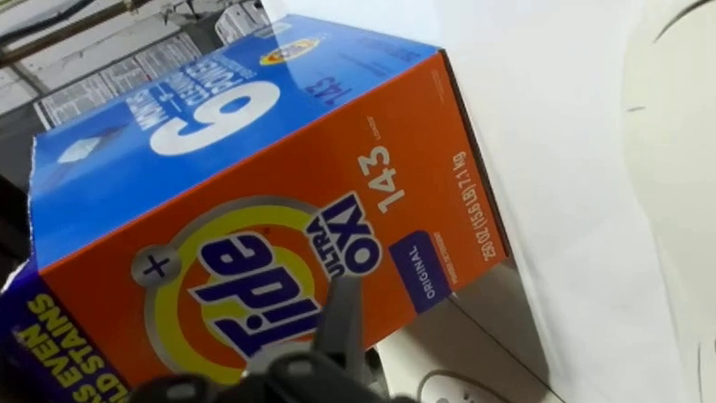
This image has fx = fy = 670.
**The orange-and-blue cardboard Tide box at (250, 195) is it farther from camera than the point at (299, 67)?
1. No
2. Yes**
1

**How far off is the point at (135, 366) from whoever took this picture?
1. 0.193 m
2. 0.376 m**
2

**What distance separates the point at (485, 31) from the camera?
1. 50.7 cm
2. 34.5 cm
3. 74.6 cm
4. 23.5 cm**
2

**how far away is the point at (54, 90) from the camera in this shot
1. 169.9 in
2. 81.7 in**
2

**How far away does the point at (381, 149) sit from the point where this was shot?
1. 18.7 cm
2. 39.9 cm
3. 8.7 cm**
2

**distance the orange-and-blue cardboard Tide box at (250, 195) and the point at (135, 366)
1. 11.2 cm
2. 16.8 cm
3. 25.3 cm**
1

